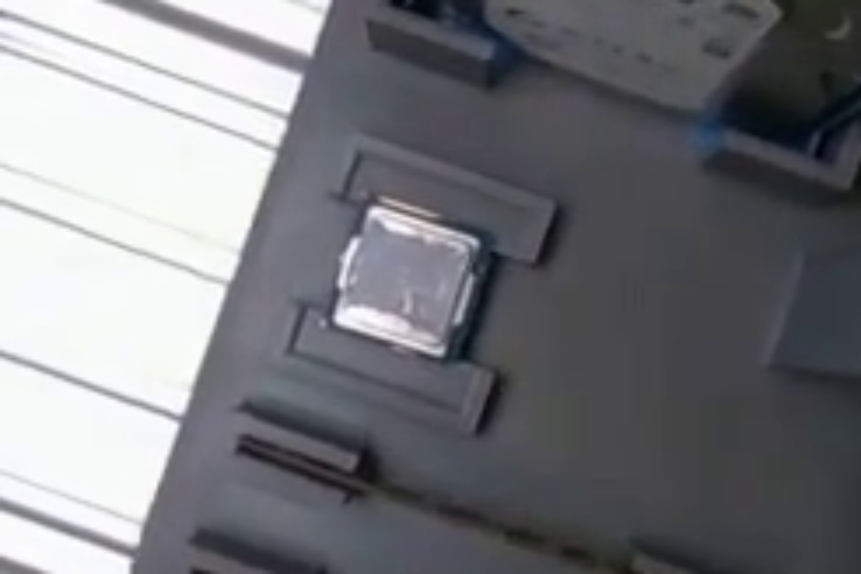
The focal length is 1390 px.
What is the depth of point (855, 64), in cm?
28.0
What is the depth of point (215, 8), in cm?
37.5
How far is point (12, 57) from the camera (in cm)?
37.5
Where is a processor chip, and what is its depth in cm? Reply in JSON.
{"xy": [411, 271], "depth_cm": 35.8}
